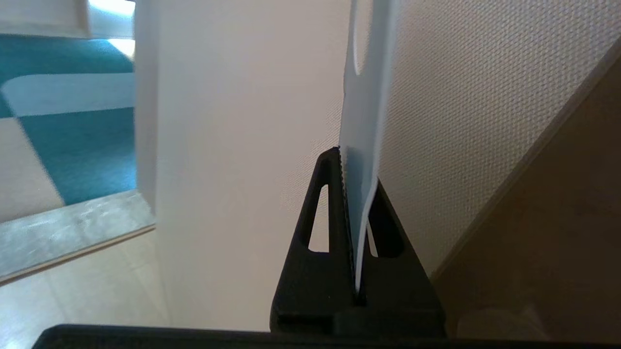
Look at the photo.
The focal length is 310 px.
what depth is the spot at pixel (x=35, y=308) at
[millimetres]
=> 877 millimetres
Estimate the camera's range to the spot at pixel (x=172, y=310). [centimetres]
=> 95.0 centimetres
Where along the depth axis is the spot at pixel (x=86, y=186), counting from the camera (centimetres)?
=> 126.6 centimetres
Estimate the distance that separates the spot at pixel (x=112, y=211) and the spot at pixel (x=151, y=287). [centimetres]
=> 37.3 centimetres
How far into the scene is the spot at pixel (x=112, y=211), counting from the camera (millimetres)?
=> 1189 millimetres
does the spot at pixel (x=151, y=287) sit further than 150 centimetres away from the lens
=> no
